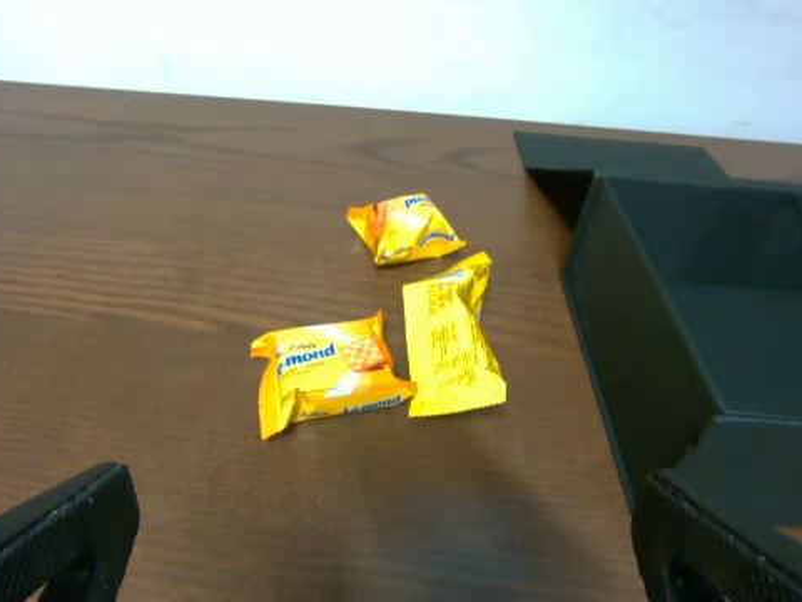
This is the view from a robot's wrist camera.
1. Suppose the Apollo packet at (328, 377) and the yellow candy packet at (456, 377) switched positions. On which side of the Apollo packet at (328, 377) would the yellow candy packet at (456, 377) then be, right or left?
left
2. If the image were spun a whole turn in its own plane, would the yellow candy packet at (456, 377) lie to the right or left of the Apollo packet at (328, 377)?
right
